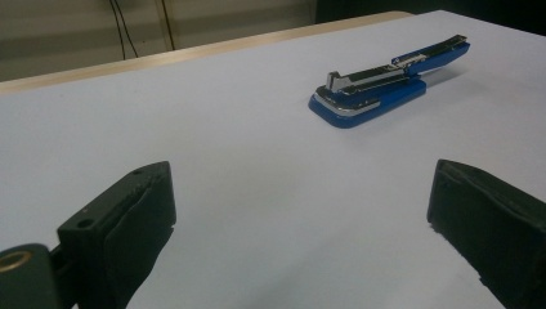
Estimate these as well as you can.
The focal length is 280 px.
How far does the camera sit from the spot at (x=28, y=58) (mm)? 1075 mm.
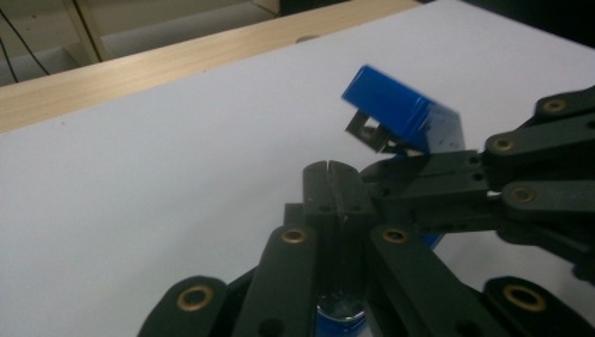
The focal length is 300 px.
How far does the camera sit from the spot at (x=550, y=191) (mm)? 80 mm.
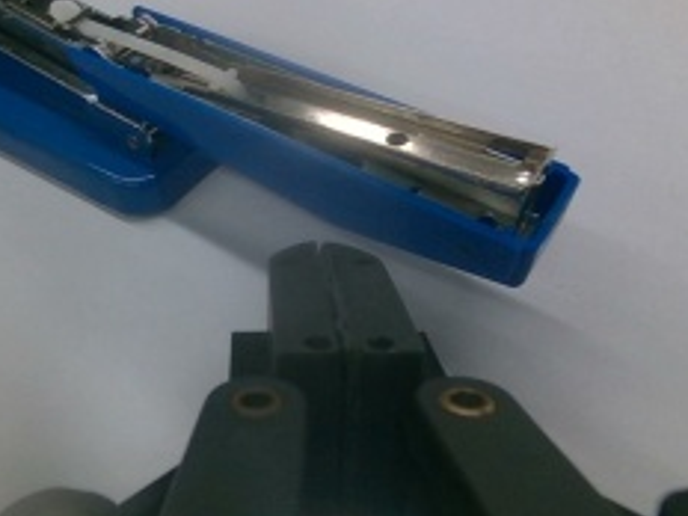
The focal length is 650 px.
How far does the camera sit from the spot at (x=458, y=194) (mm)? 117 mm.
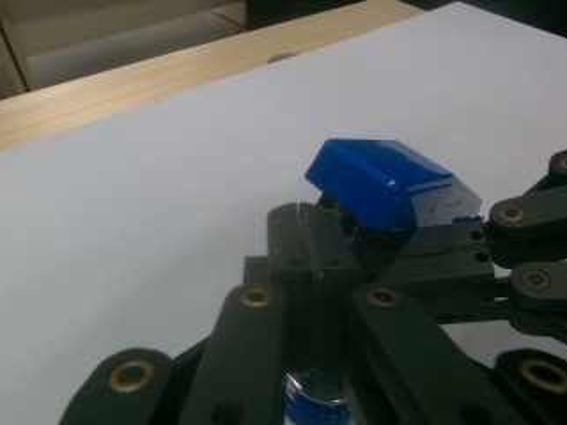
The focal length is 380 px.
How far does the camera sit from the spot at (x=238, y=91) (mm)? 281 mm.
